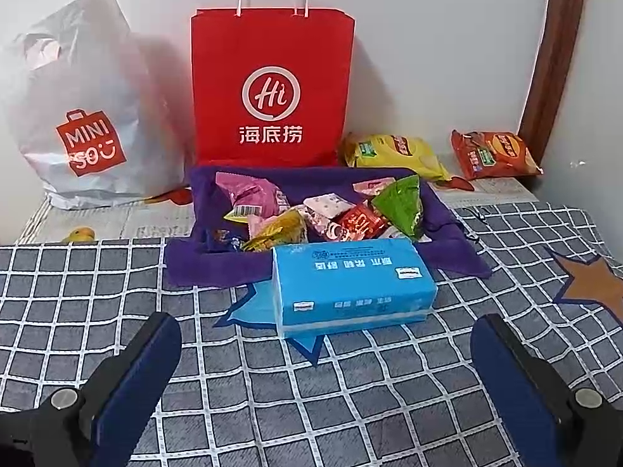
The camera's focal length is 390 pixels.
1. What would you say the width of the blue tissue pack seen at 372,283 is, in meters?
0.092 m
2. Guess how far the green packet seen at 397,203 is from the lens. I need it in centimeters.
49.3 cm
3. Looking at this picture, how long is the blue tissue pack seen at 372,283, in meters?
0.158 m
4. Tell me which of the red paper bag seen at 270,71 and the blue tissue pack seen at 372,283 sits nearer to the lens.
the blue tissue pack
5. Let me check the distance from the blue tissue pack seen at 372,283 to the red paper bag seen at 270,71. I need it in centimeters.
33.5 cm
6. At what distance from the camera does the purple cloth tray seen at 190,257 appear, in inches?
16.0 in
